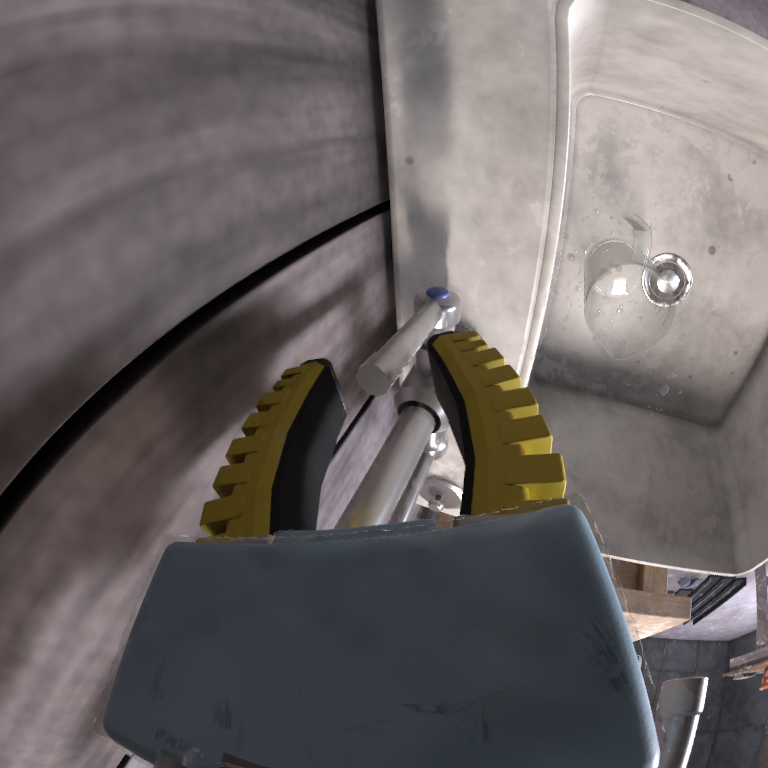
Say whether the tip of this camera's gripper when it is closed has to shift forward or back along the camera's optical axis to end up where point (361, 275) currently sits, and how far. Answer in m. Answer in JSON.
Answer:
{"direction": "forward", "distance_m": 0.088}

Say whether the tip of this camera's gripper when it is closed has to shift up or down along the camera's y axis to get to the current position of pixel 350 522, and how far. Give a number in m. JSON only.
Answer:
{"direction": "down", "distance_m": 0.068}

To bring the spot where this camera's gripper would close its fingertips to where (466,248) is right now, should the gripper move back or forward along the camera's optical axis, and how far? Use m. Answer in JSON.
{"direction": "forward", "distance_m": 0.077}

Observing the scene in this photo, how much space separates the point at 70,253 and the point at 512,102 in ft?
0.717

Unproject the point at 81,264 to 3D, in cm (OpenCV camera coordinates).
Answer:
(-8.8, -3.5, 6.9)

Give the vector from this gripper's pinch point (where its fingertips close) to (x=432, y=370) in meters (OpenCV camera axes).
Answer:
(0.019, -0.004, -0.006)

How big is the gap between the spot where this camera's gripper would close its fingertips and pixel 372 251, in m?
0.132

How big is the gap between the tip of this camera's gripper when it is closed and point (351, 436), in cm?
14.4

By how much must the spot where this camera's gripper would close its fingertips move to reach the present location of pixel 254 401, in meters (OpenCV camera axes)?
(-0.063, 0.009, 0.020)

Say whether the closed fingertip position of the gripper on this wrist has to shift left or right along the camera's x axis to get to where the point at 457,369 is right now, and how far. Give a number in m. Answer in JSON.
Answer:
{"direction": "right", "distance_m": 0.023}

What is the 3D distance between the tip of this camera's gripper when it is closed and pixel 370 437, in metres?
0.182

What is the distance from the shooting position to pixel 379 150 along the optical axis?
202 mm

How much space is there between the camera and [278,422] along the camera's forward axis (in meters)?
0.105

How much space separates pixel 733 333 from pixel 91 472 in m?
0.744

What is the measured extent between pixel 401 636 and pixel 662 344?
2.070 feet

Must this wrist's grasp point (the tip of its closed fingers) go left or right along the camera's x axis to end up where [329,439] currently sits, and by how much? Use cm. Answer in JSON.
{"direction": "left", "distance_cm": 2.1}

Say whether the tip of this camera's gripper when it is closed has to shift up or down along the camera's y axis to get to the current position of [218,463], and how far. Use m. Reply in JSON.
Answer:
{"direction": "down", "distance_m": 0.038}

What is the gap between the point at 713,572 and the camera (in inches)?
11.48

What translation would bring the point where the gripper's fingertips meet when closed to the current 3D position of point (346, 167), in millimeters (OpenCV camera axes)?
(-23, -127, 35)

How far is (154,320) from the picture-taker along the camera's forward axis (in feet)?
0.327
